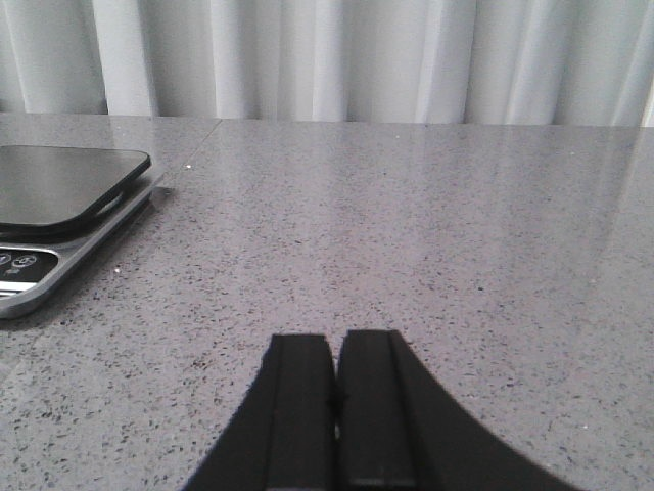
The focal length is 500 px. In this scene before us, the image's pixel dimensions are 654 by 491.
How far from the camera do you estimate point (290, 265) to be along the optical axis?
326 mm

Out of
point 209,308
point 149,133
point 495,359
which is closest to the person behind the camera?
point 495,359

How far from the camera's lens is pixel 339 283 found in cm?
30.7

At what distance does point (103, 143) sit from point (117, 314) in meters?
0.345

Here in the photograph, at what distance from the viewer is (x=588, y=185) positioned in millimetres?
471

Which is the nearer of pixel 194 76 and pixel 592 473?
pixel 592 473

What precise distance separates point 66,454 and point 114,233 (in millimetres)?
190

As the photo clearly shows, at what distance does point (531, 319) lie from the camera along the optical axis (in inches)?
10.95

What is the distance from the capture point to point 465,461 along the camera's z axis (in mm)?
65

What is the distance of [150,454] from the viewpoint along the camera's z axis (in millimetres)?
195

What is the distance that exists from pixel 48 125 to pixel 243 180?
313mm

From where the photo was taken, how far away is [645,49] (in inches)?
25.40

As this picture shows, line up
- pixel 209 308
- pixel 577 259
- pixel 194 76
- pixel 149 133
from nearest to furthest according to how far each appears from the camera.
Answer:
pixel 209 308 → pixel 577 259 → pixel 149 133 → pixel 194 76

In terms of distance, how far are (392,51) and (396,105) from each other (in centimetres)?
7.1

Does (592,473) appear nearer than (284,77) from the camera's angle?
Yes

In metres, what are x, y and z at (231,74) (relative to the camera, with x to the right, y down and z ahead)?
(-0.120, -0.208, 0.659)

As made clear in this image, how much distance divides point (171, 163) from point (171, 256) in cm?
20.1

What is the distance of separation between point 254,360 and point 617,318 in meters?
0.200

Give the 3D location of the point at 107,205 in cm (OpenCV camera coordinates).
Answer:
(-14.8, -2.0, 34.6)

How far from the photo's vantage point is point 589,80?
674 mm

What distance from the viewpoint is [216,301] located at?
28.8 centimetres

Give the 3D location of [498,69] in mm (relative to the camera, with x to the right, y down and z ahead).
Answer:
(229, -216, 666)
